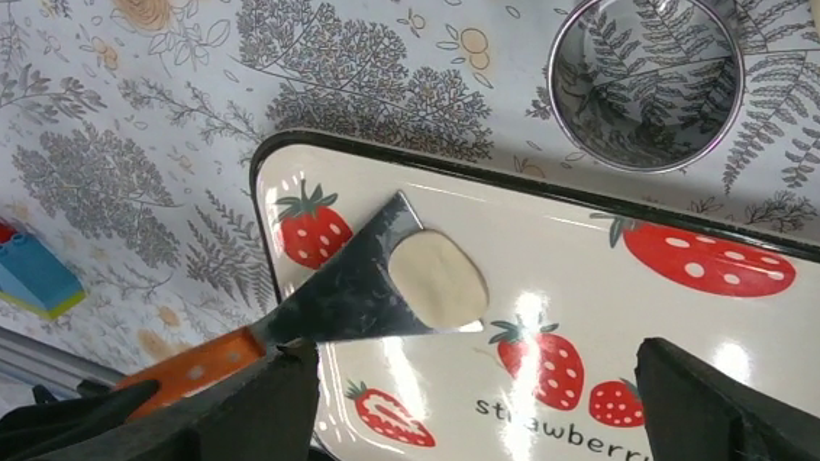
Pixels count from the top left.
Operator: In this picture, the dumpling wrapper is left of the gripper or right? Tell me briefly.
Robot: left
